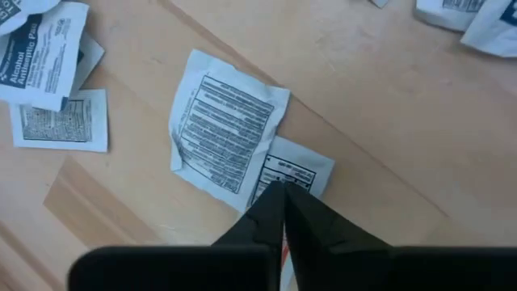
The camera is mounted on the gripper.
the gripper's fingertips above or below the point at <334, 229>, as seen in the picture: above
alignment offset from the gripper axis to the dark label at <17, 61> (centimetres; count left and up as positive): [12, 5]
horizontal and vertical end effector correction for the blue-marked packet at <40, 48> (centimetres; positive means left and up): [11, 6]
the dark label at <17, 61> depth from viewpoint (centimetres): 12
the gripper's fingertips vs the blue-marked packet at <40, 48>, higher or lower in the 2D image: lower
